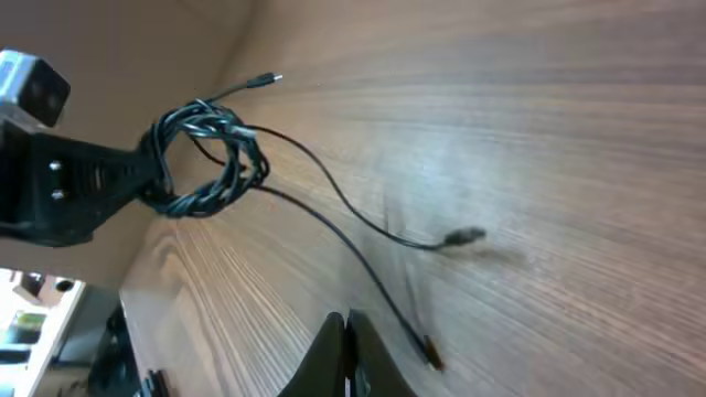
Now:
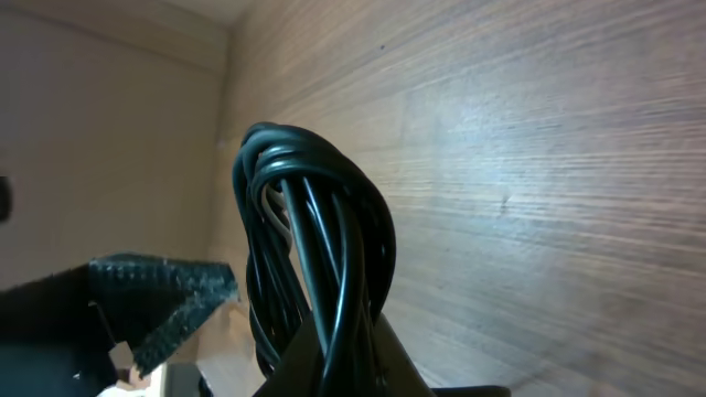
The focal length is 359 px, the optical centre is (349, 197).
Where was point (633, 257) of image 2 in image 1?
[457, 285]
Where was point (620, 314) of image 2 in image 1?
[438, 319]
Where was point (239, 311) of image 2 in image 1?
[176, 253]
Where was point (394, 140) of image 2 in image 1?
[348, 156]
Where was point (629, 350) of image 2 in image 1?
[434, 342]
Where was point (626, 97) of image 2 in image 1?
[490, 183]
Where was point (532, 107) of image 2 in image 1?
[440, 168]
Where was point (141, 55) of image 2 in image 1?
out of view
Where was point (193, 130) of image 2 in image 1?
[188, 81]
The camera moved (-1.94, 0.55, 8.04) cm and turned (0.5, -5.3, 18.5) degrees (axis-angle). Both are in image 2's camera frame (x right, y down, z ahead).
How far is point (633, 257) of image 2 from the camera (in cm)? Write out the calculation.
In image 1: (457, 285)
Lens distortion: small
Without the rotation = (457, 285) rotated by (-0.5, 5.3, -18.5) degrees = (518, 246)
Shift in x = 518 − 633 = -115 px
Pixels from centre = 518 − 349 = 169 px
Depth = (focal length × move right − pixels from centre × move ahead) / shift = (359 × (-1.94) − 169 × 8.04) / (-115) = (-696.46 − 1358.76) / (-115) = -2055.22 / (-115) = 17.9 cm
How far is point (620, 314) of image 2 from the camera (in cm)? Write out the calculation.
In image 1: (438, 319)
Lens distortion: small
Without the rotation = (438, 319) rotated by (-0.5, 5.3, -18.5) degrees = (510, 285)
Shift in x = 510 − 620 = -110 px
Pixels from centre = 510 − 349 = 161 px
Depth = (focal length × move right − pixels from centre × move ahead) / shift = (359 × (-1.94) − 161 × 8.04) / (-110) = (-696.46 − 1294.44) / (-110) = -1990.9 / (-110) = 18.1 cm
